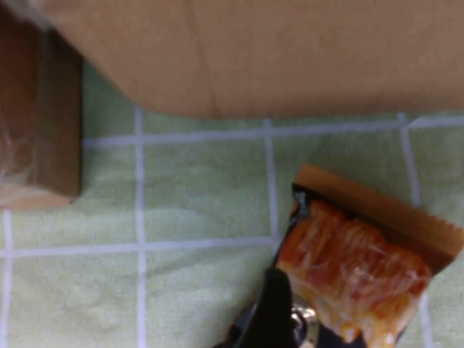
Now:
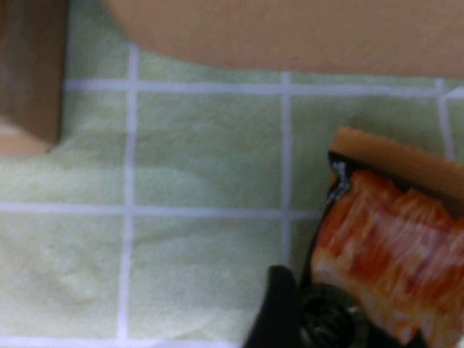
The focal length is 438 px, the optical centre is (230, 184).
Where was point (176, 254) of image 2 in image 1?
[184, 281]
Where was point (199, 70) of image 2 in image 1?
[193, 123]
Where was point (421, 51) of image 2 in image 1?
[369, 97]
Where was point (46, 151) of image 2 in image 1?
[70, 201]
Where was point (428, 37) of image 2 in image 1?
[370, 88]
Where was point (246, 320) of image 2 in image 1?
hidden
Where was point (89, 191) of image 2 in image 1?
[107, 233]
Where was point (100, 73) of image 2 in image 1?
[111, 132]
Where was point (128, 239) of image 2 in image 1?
[143, 271]
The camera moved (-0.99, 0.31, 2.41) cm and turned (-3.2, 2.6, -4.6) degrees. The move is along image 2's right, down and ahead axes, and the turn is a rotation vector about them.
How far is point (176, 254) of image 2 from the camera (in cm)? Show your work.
In image 1: (184, 281)
Lens distortion: small
Corrected for the turn = (184, 281) rotated by (3.2, -2.6, 4.6) degrees = (158, 251)
Parallax in x = 158 - 176 = -18 px
Pixels from centre = 158 - 230 = -72 px
Depth = (focal length × move right - pixels from centre × move ahead) / parallax = (438 × (-0.99) - (-72) × 2.41) / (-18) = (-433.62 - (-173.52)) / (-18) = -260.1 / (-18) = 14.5 cm
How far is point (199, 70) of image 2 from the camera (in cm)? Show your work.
In image 1: (193, 123)
Lens distortion: small
Corrected for the turn = (193, 123) rotated by (3.2, -2.6, 4.6) degrees = (179, 94)
Parallax in y = 94 - 70 = 24 px
Pixels from centre = 94 - 184 = -90 px
Depth = (focal length × move down - pixels from centre × move ahead) / parallax = (438 × 0.31 - (-90) × 2.41) / 24 = (135.78 - (-216.9)) / 24 = 352.68 / 24 = 14.7 cm
